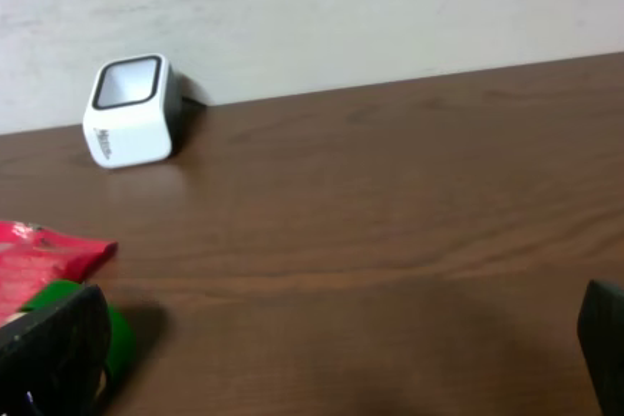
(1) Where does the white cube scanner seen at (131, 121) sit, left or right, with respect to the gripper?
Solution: Left
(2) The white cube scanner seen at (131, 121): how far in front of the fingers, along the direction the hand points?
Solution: 0.380 metres
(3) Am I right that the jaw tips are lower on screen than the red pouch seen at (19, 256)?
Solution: Yes
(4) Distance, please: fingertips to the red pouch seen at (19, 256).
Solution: 0.343 metres
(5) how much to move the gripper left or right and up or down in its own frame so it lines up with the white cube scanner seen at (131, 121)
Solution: Left by 0.218 metres and down by 0.096 metres
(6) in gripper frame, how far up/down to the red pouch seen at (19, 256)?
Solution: Down by 0.138 metres
